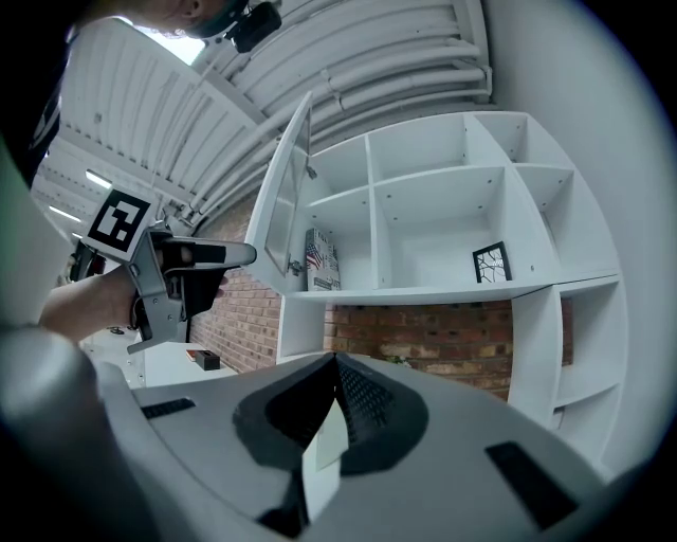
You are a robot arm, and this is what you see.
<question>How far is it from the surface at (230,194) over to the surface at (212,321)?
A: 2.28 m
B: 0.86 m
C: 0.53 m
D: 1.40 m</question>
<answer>D</answer>
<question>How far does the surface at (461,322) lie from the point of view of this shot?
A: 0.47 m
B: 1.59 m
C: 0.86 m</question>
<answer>A</answer>
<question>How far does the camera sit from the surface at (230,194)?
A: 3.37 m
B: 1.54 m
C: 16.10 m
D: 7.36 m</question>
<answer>B</answer>
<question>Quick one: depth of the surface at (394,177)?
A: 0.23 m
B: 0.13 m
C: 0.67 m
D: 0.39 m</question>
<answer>C</answer>
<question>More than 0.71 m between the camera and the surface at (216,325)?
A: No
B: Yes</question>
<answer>B</answer>
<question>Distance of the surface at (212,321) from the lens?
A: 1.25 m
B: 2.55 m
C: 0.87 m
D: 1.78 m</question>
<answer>A</answer>
